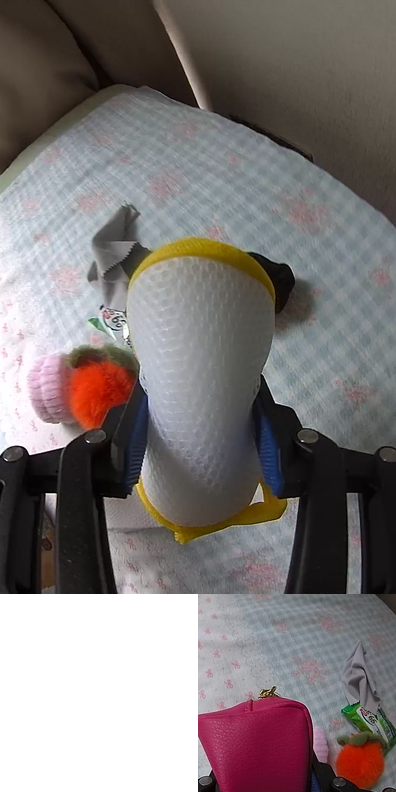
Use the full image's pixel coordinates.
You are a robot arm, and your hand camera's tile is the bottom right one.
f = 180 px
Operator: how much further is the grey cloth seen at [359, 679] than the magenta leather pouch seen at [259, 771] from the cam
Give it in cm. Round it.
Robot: 20 centimetres
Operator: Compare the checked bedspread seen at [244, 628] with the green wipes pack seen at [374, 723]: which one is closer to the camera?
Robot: The green wipes pack
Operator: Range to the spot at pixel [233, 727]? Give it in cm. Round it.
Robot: 8 centimetres
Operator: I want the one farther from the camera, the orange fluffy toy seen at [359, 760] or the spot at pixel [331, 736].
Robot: The spot at pixel [331, 736]
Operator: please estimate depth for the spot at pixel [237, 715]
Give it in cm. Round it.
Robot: 8 centimetres
